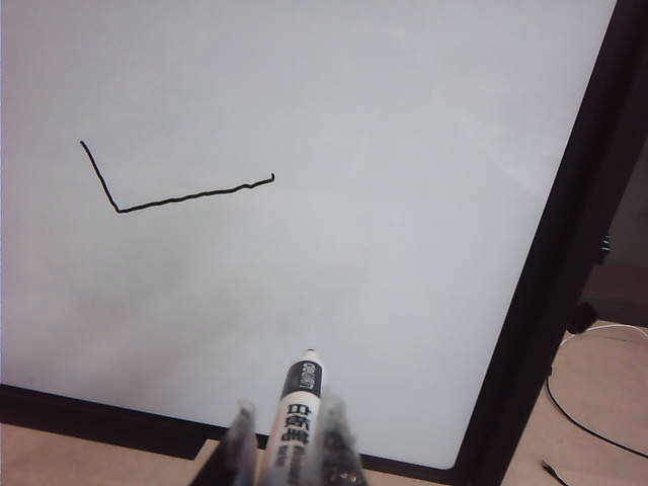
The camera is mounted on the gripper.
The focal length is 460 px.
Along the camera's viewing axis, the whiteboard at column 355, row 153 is 0.294 m out.
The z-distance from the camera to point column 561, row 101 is 0.270 m.
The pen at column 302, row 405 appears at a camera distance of 0.102 m.
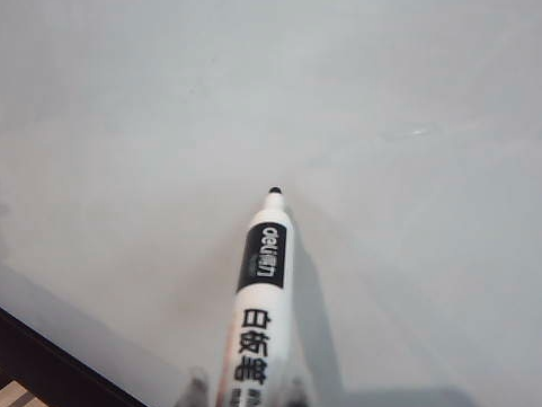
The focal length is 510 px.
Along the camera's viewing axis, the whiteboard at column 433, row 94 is 0.149 m out.
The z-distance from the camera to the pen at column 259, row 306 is 0.121 m.
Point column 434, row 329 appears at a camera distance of 0.180 m.
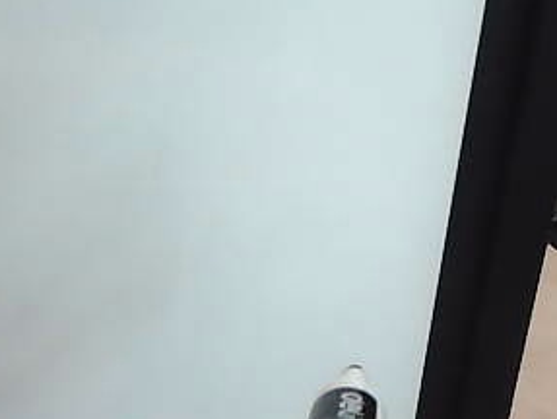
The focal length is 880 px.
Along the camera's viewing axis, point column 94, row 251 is 0.340 m out.
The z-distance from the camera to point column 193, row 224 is 0.334 m.
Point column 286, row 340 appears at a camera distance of 0.358 m.
